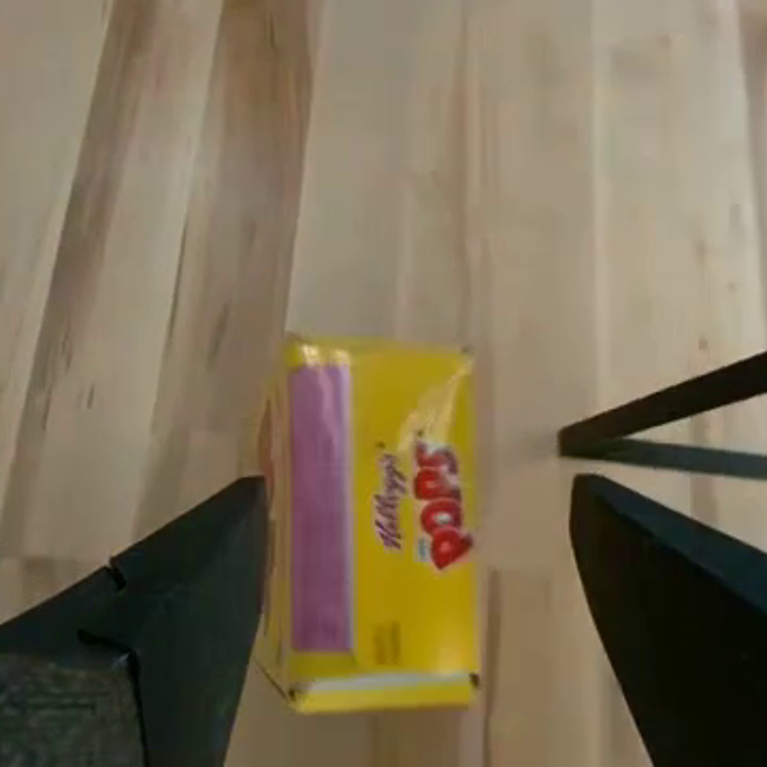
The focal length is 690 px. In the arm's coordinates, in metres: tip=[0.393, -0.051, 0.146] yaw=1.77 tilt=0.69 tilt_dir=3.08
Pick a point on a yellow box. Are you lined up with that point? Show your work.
Yellow box: pixel (365, 642)
Spot straight below the gripper: (390, 519)
Gap right in the picture ≈ -0.005 m
Gap up in the picture ≈ -0.023 m
Picture right, in the arm's axes = (cos(yaw), sin(yaw)) = (cos(1.77), sin(1.77)) = (-0.198, 0.980)
Picture up, in the arm's axes = (-sin(yaw), cos(yaw)) = (-0.980, -0.198)
Move = gap right × picture right + gap up × picture up = -0.005 × (-0.198, 0.980) + (-0.023) × (-0.980, -0.198) = (0.024, 0.000) m
New position = tip + move = (0.393, -0.051) + (0.024, 0.000) = (0.417, -0.051) m
Distance to move = √(0.024² + 0.000²) = 0.024 m
Lined up (within 0.02 m)? 0.024 ≥ 0.02, so no
